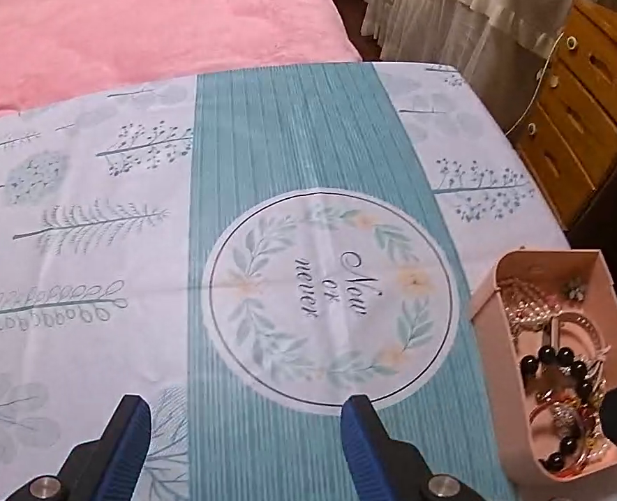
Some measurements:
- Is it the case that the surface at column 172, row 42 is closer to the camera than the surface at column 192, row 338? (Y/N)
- N
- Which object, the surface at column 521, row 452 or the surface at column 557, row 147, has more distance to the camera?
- The surface at column 557, row 147 lies farther out.
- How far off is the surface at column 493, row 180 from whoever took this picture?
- It's 42.9 cm away.
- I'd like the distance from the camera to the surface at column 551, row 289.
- Its depth is about 34.7 cm.
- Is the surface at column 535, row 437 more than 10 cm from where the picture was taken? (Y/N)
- Y
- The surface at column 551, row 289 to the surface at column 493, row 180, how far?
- Just about 13.7 cm.
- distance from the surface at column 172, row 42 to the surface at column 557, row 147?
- About 97.0 cm.
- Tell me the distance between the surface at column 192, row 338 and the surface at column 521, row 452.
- The distance is about 24.9 cm.
